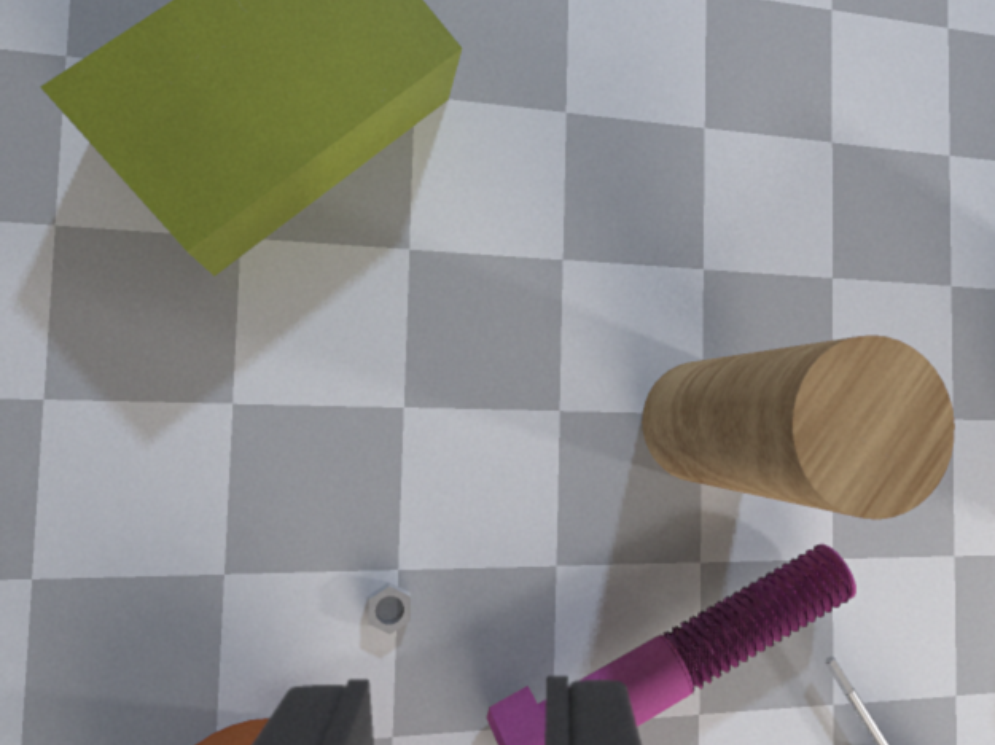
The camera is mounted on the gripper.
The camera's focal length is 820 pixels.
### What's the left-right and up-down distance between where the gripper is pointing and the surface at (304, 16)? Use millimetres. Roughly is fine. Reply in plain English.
Move 43 mm to the left and 80 mm up.

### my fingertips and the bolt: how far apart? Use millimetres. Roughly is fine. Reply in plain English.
Something like 131 mm.

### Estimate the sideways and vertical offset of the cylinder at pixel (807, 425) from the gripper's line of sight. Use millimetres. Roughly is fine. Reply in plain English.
Just 51 mm to the right and 7 mm up.

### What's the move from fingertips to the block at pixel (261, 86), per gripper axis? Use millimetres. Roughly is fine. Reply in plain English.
Move the gripper 51 mm to the left, 66 mm up and 109 mm forward.

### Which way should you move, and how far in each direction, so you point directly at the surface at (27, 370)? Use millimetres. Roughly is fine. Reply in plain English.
108 mm to the left and 6 mm up in the gripper frame.

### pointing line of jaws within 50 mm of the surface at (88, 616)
No

